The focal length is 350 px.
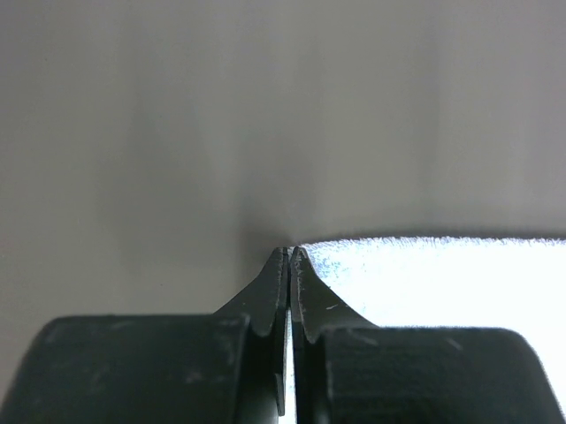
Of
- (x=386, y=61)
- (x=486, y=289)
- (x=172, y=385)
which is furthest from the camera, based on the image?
(x=486, y=289)

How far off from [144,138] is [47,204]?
43 mm

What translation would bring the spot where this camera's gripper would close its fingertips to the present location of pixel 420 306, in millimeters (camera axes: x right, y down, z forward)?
(64, 27, 19)

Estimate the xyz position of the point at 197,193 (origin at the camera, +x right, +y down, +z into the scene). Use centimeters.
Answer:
(-3.6, -0.8, 13.9)

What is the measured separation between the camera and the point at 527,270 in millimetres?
179

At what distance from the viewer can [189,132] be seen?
0.443 ft

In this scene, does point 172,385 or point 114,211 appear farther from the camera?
point 114,211

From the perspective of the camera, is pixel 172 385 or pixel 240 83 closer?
pixel 172 385

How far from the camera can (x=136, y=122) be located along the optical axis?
0.130m

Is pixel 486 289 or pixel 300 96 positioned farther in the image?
pixel 486 289

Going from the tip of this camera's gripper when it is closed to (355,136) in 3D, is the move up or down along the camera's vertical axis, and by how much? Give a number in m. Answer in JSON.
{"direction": "up", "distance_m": 0.053}

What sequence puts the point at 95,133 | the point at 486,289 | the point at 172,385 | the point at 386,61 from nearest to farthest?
the point at 172,385, the point at 95,133, the point at 386,61, the point at 486,289

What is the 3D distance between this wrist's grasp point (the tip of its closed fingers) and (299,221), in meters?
0.016

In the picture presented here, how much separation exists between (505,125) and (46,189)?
206 mm

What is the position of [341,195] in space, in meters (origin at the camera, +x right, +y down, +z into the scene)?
(0.024, -0.008, 0.154)

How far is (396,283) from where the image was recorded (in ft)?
0.538

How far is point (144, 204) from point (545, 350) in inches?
8.63

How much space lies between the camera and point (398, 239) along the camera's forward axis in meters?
0.163

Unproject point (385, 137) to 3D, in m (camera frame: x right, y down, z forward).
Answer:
(0.044, -0.034, 0.156)

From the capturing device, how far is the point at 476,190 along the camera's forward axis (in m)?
0.172

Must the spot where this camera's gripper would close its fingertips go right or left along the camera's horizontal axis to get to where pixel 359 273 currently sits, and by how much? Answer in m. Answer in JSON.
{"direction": "right", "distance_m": 0.032}

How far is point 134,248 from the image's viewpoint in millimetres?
135

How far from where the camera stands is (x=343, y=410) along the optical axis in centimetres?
2.9

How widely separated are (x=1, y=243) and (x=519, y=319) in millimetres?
239

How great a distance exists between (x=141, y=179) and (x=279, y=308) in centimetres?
8.1

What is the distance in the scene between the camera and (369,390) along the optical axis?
1.17 inches
